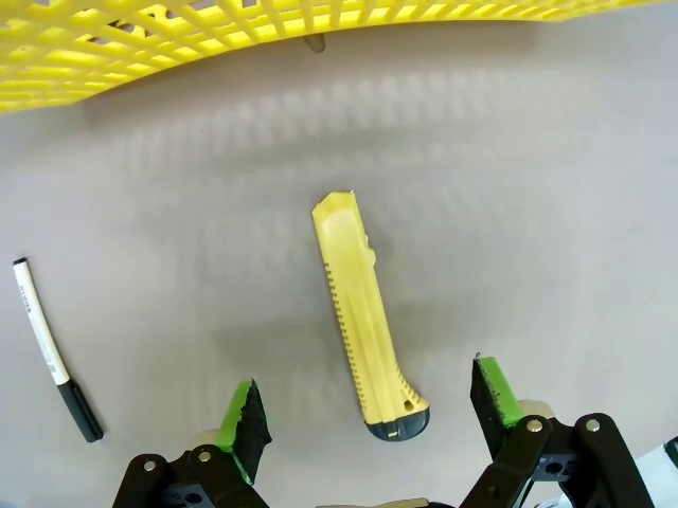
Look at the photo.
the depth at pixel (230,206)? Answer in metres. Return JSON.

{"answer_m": 0.187}

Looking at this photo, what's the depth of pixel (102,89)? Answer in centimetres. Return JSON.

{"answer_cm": 15.6}

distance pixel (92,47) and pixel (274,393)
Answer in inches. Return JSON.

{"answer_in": 7.8}

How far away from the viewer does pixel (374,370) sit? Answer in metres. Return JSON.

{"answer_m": 0.202}

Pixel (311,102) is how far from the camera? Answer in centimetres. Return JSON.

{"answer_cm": 17.3}

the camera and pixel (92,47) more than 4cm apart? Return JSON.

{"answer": true}

